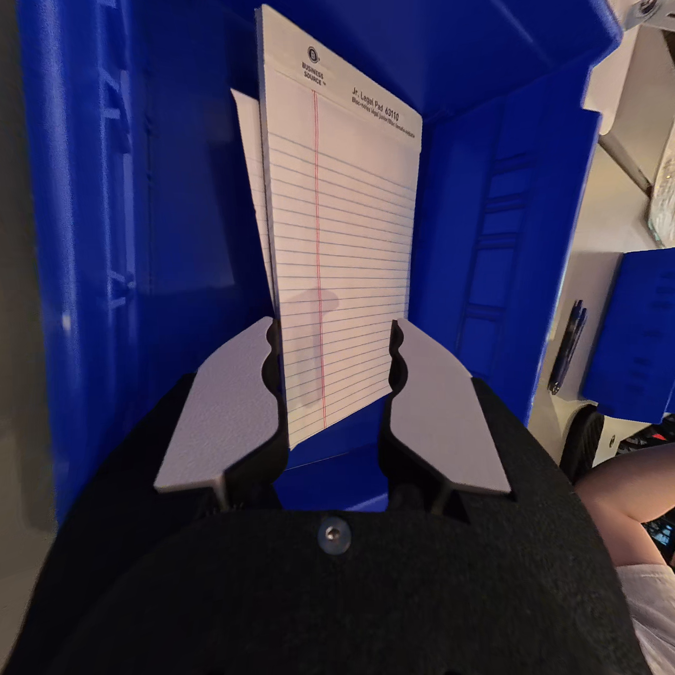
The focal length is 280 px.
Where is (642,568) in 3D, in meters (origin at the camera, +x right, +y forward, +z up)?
(0.473, 0.438, -0.358)

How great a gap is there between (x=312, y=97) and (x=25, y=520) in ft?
0.793

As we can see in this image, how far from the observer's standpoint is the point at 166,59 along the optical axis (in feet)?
0.393

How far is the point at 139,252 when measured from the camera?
0.114 m

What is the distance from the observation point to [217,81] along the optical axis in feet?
0.427

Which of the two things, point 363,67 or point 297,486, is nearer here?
point 363,67

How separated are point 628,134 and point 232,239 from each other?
585mm

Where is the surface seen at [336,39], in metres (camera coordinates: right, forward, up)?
(-0.001, 0.136, 0.143)

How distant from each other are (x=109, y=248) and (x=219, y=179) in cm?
7.7

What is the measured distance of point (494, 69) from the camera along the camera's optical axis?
146mm

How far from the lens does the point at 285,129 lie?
0.121 meters

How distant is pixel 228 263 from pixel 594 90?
1.516ft

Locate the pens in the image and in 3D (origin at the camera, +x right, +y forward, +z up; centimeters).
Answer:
[568,347], at (34.7, 42.5, -1.5)

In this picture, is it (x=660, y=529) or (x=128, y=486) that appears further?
(x=660, y=529)

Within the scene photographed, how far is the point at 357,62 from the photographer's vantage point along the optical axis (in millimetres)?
147

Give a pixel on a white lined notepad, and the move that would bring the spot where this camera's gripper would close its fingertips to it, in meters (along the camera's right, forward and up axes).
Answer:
[347, 219], offset (0.006, 0.010, 0.057)

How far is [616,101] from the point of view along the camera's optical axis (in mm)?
355

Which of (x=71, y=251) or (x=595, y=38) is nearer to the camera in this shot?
(x=71, y=251)

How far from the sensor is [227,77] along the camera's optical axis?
13.1 centimetres

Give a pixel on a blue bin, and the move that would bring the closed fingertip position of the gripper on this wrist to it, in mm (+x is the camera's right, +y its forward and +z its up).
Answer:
(146,219), offset (-82, -22, 43)
